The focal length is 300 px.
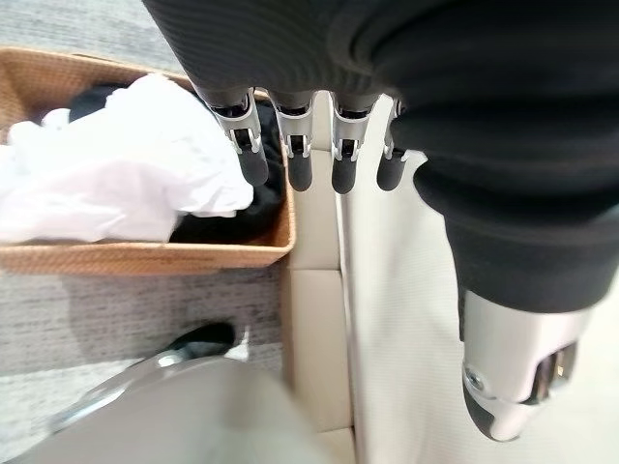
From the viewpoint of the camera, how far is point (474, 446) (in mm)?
290

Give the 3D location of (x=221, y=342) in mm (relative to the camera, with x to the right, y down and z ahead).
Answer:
(-183, 179, 568)

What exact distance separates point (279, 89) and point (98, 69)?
1.614 feet

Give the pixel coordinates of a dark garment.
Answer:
(227, 226)

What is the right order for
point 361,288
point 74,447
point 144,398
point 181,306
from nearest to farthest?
point 74,447
point 144,398
point 361,288
point 181,306

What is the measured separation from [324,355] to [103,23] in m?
0.86

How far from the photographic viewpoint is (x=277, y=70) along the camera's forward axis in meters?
0.07

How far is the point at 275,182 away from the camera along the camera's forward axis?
468mm

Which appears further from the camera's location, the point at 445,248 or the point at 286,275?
the point at 286,275

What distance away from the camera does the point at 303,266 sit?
17.73 inches

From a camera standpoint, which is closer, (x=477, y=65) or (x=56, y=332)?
(x=477, y=65)

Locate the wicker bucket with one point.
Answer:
(144,255)

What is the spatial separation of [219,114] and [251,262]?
1.216 feet

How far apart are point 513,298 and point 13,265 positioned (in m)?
0.50

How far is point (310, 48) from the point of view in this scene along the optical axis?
63 mm

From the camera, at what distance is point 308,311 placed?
0.43m

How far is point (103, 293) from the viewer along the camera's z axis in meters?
0.53

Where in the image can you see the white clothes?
(115, 175)

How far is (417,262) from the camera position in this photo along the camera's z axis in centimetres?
35.9

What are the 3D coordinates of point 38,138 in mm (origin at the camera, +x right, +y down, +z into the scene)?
(-293, -115, 312)
